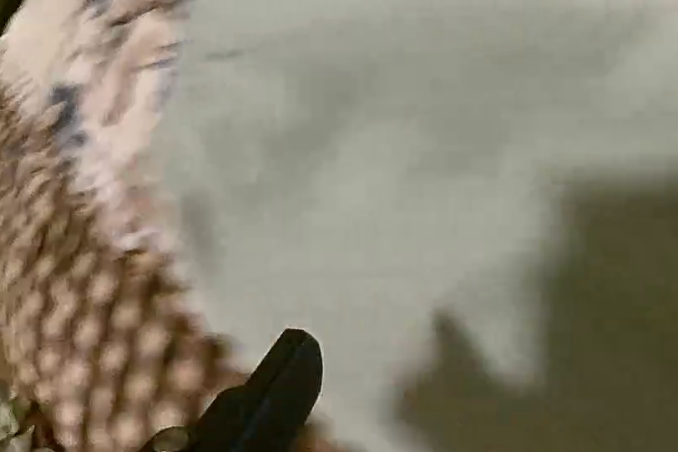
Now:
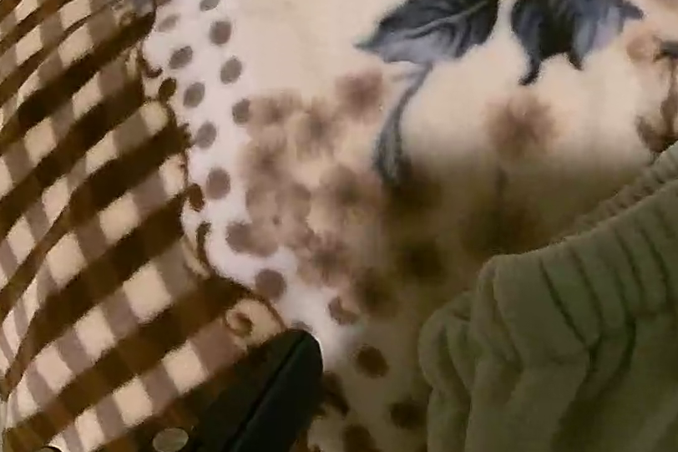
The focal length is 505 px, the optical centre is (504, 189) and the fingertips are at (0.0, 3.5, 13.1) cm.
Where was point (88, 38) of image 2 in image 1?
[50, 205]
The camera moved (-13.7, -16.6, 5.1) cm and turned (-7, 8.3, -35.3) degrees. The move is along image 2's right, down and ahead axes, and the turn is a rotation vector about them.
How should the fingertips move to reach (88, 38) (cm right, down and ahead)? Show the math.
Same point in image 1: (50, 205)
Lens distortion: too large to triangulate
Estimated depth ≈ 16.0 cm
Right of the camera ≈ -18.5 cm
Down from the camera ≈ -6.7 cm
Offset = (right, down, depth) − fingertips = (-18.5, -6.7, 16.0) − (0.0, 3.5, 13.1) = (-18.5, -10.2, 2.9) cm
Between the fingers? no
